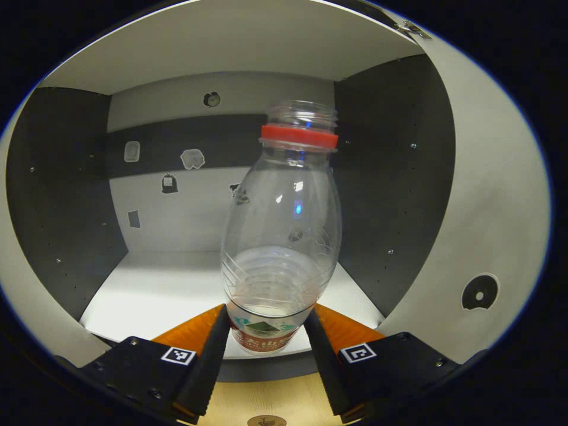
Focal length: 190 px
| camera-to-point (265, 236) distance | 7.3cm. |
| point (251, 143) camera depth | 33.3cm. |
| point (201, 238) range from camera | 37.6cm. |
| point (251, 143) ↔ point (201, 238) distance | 24.7cm. |
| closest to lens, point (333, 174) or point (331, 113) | Point (331, 113). |
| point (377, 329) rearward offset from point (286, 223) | 13.3cm. |
